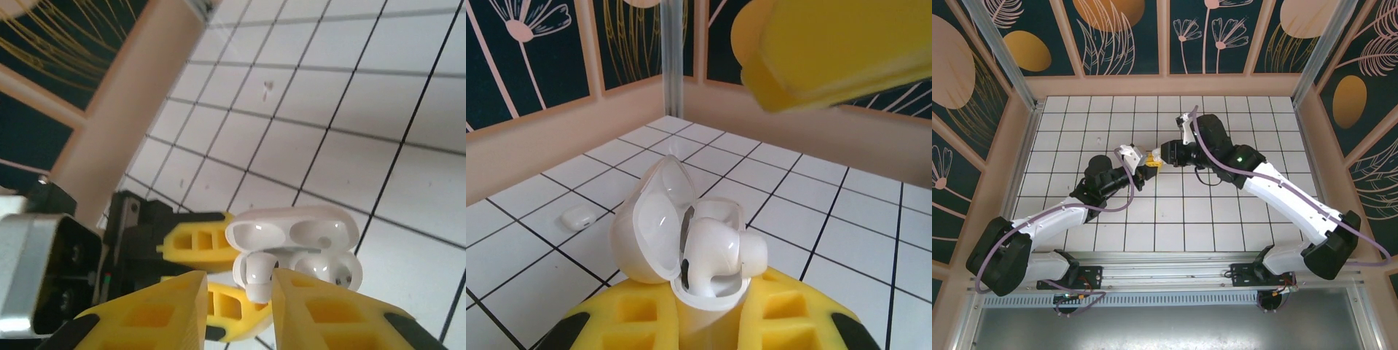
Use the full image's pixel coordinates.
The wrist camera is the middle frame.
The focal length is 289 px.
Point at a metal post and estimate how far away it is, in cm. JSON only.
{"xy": [674, 59], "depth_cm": 78.5}
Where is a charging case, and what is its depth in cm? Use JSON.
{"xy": [709, 303], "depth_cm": 6.7}
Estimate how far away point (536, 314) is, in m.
0.316
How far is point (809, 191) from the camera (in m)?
0.529
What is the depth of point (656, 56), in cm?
76.1
